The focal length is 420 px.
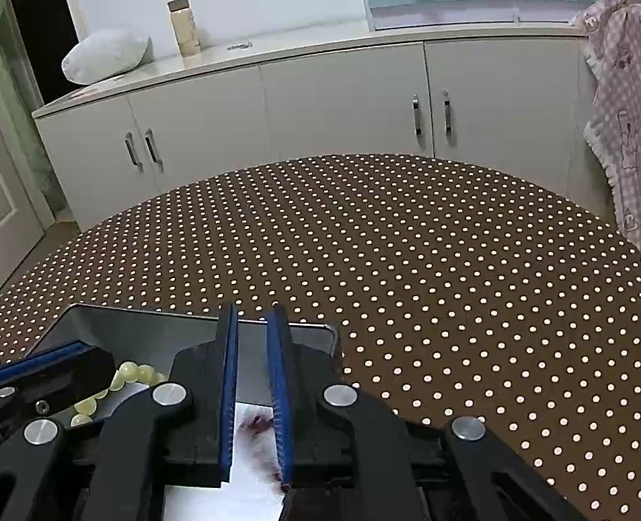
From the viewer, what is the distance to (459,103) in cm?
83.6

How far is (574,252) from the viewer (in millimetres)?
258

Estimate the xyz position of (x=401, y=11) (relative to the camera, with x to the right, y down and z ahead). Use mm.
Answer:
(208, -553, 819)

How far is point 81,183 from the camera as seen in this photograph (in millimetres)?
1127

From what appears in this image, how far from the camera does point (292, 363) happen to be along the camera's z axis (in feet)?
0.315

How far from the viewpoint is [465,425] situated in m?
0.077

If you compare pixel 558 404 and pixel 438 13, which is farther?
pixel 438 13

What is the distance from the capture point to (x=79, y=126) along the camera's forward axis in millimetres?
1001

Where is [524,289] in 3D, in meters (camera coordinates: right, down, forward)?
(0.131, 0.021, 0.244)

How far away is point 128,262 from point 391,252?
8.79 inches

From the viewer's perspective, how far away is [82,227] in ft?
4.084

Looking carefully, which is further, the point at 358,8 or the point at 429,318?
the point at 358,8

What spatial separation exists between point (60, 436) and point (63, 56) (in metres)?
2.356

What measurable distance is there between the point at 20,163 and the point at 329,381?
2400mm

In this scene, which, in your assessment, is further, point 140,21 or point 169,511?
point 140,21

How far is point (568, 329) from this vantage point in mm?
211

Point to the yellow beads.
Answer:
[115, 382]

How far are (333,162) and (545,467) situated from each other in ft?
1.186
